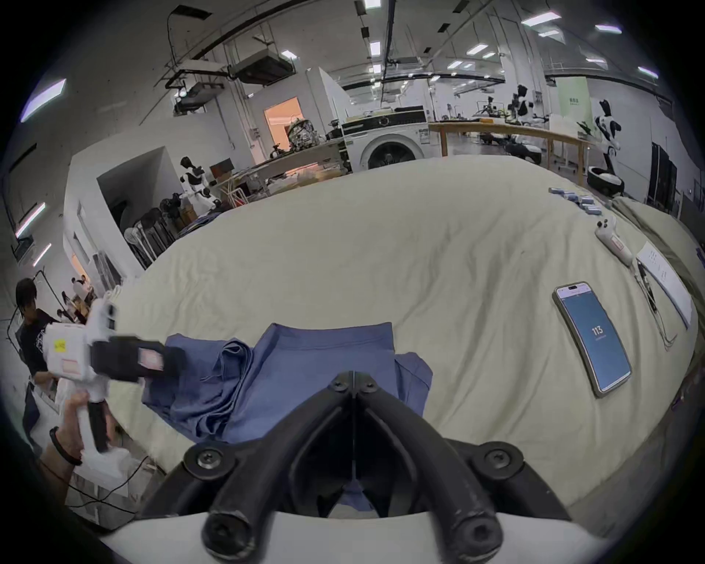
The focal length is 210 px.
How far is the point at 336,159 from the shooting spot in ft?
5.041

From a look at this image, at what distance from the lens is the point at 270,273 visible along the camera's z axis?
1.275 ft

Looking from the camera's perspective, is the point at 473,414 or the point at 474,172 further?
the point at 474,172

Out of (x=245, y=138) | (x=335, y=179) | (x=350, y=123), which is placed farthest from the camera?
(x=245, y=138)

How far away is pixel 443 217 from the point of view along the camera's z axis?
38.6 cm

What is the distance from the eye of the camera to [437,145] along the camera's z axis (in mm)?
1214

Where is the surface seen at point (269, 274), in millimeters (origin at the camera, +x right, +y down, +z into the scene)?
(-162, -15, 387)

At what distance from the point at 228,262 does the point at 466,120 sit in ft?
5.784

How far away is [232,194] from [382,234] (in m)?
4.607

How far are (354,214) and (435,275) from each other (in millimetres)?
300

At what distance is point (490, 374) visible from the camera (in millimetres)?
159

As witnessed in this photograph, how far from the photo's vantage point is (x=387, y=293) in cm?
27.6

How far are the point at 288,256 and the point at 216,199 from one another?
3974 millimetres

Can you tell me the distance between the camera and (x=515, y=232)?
294 mm

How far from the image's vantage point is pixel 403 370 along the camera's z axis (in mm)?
189

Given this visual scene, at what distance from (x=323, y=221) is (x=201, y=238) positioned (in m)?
0.649

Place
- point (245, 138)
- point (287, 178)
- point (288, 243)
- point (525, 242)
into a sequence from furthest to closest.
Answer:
point (245, 138) > point (287, 178) > point (288, 243) > point (525, 242)

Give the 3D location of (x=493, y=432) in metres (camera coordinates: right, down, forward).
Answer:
(0.120, 0.128, 0.119)

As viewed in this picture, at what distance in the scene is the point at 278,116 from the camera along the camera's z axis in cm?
467.2

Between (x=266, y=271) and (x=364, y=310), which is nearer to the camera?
(x=364, y=310)

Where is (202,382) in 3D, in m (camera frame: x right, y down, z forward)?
(-0.195, 0.130, 0.204)

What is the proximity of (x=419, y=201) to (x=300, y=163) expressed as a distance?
1.368 meters

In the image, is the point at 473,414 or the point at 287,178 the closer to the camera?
the point at 473,414
